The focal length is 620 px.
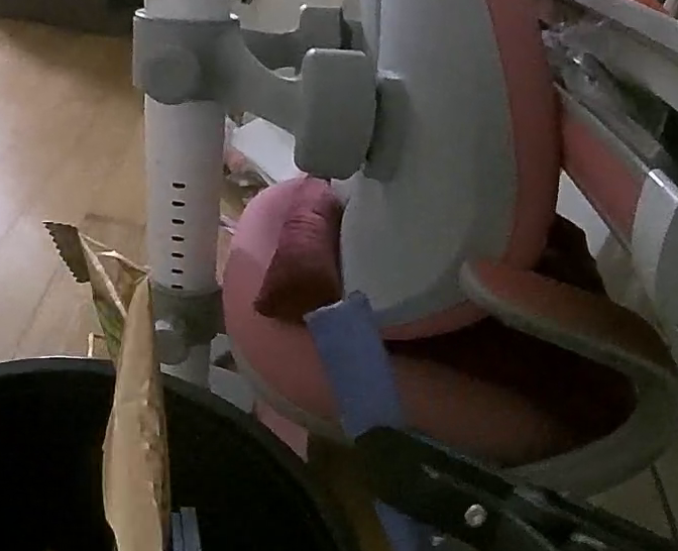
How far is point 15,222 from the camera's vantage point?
44.12 inches

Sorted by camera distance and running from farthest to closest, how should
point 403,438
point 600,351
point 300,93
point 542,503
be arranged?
1. point 300,93
2. point 600,351
3. point 403,438
4. point 542,503

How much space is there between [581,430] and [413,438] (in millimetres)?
374

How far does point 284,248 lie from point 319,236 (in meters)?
0.037

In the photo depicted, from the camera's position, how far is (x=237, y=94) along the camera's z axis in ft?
1.655

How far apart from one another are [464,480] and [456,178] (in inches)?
11.75

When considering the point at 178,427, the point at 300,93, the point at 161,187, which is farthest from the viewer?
the point at 161,187

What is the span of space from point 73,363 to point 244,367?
0.260m

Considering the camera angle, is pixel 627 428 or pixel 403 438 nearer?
pixel 403 438

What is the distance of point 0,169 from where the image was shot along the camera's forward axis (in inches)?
49.49

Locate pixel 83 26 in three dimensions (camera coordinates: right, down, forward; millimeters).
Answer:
(-938, -1029, 2203)

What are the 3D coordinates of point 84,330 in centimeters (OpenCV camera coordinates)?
(-41.9, 8.7, 96.6)

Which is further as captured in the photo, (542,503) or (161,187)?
(161,187)

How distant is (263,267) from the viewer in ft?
1.822

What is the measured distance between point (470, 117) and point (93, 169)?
3.953 feet

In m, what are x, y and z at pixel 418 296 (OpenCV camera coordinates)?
(0.059, 0.014, 0.464)

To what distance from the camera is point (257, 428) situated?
342 millimetres

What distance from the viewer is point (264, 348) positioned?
544 mm

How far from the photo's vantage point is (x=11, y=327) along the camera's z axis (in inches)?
35.54

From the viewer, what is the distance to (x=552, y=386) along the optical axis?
0.499m

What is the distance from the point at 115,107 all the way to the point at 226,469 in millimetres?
1619

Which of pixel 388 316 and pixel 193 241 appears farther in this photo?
pixel 193 241

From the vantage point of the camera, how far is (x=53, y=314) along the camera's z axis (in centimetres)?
96.6
